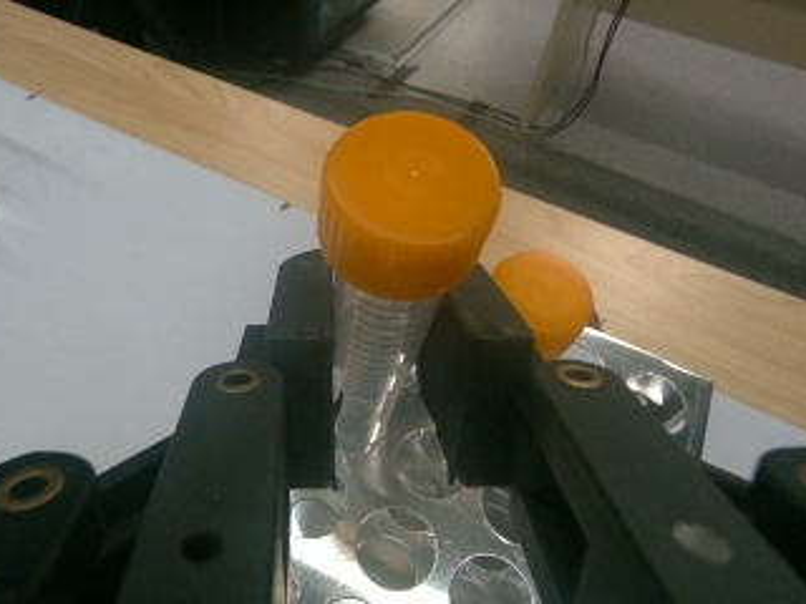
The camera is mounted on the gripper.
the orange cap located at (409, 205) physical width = 0.018m
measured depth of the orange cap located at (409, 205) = 0.056m
